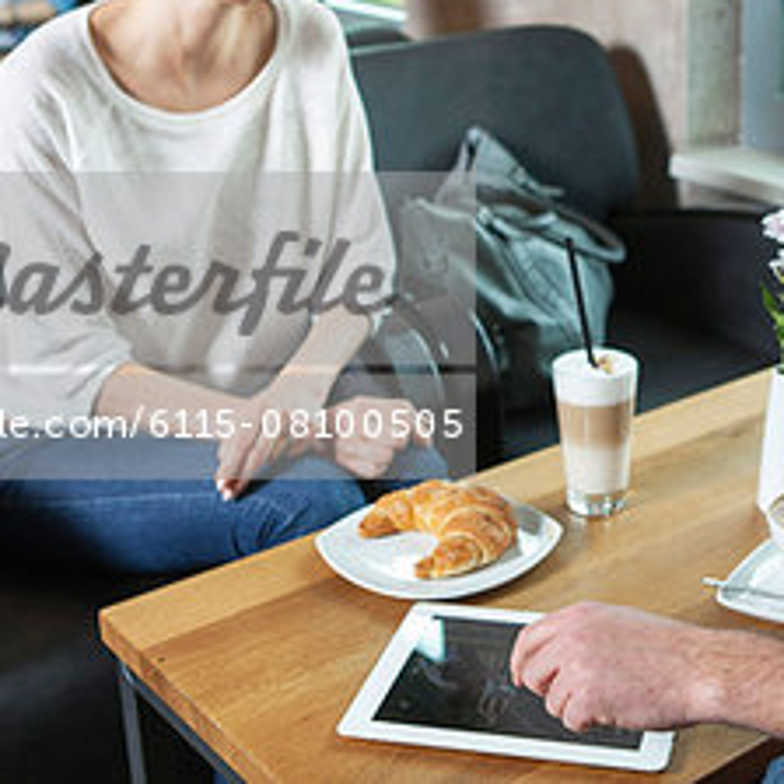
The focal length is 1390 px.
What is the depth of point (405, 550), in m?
1.280
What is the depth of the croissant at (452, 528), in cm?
128.6
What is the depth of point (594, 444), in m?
1.365
